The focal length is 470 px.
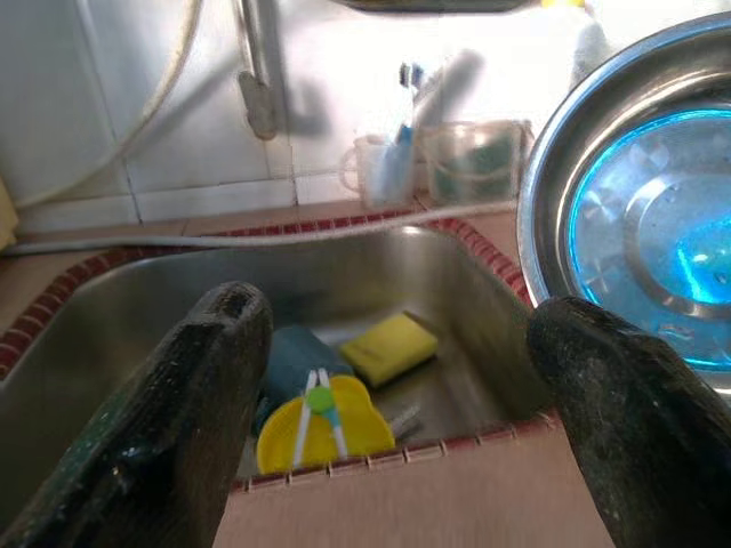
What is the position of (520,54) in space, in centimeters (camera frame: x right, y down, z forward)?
(17.3, -24.7, 52.2)

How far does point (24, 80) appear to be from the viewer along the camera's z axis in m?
0.465

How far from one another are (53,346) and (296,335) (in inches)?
8.29

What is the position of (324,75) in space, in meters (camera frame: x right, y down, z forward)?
(-0.049, -0.223, 0.523)

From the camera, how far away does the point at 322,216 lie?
545 mm

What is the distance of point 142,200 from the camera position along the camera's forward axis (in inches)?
21.18

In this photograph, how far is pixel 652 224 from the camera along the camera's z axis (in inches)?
6.79

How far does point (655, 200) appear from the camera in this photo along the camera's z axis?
172 mm

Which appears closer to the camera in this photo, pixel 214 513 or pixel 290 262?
pixel 214 513

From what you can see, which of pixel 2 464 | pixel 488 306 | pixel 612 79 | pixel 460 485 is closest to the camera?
pixel 612 79

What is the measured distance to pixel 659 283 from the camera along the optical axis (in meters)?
0.171

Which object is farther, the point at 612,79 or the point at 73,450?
the point at 612,79

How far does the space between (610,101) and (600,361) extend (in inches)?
4.97

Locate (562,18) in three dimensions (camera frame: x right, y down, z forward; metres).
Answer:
(0.200, -0.259, 0.470)

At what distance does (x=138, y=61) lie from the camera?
477 mm

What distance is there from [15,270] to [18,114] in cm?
16.4

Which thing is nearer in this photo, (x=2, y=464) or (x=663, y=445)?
(x=663, y=445)

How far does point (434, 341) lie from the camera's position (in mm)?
529

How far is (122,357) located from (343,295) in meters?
0.243

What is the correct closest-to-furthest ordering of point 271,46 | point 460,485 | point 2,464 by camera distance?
point 460,485 < point 2,464 < point 271,46

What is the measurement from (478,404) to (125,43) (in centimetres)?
50.9

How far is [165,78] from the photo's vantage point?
45.7cm

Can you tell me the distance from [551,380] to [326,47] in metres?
0.505
